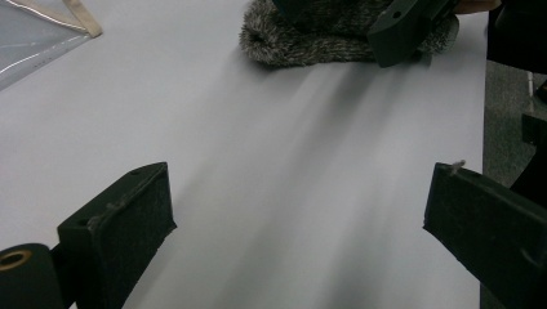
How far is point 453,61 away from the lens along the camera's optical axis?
224 mm

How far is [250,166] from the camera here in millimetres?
157

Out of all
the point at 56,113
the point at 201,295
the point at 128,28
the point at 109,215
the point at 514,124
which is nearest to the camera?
the point at 109,215

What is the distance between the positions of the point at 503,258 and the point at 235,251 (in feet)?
0.32

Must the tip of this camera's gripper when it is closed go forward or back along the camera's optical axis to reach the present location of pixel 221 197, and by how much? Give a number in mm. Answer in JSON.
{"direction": "forward", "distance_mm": 32}

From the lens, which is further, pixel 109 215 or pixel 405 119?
pixel 405 119

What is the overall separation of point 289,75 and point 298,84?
0.01 m

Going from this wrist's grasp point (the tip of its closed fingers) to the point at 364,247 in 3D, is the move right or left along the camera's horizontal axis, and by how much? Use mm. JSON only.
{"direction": "right", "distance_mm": 33}

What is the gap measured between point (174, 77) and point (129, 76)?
32 millimetres

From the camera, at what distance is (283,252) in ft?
0.42

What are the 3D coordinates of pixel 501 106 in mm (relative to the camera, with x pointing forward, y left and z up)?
(1142, -944, 198)

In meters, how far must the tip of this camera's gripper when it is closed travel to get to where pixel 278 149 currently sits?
0.05

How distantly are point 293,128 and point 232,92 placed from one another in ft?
0.17

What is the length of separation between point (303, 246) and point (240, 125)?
0.270 feet

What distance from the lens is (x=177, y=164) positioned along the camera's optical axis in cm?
15.6

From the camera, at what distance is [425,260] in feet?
0.43

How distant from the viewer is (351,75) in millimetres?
207

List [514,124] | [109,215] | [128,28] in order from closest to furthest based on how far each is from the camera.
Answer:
[109,215] < [128,28] < [514,124]

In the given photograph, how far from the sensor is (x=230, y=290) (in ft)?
0.39

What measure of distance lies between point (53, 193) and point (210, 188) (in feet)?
0.26

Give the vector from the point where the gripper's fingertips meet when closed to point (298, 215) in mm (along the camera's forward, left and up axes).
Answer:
(28, -3, -24)

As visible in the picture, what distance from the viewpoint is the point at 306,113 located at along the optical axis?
0.18 meters

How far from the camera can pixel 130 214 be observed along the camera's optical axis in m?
0.07

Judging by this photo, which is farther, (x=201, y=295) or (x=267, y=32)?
(x=267, y=32)

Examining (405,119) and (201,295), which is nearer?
(201,295)

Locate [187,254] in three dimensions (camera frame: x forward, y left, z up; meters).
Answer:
(0.127, 0.039, -0.046)

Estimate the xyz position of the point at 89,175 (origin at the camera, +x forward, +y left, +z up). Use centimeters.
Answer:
(14.9, 9.8, -1.2)
